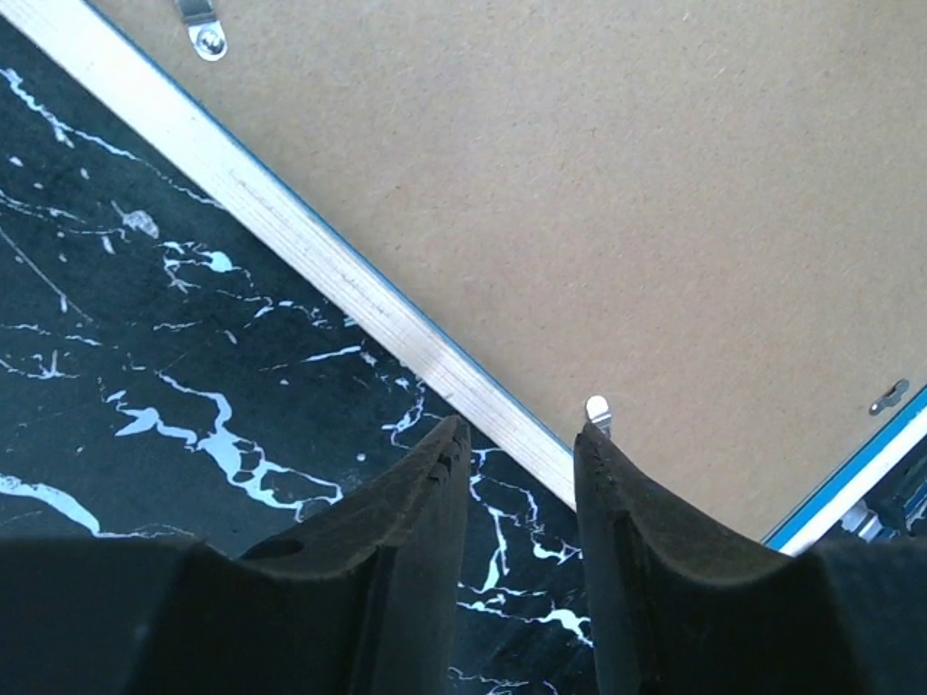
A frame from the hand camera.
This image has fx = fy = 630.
the brown fibreboard backing offset from the jaw tips along pointing direction (cm): 9.8
TCP lateral offset to the brown fibreboard backing (cm): right: 6.7
the small metal clip at x=213, y=51 fingertip range (cm): 12.2
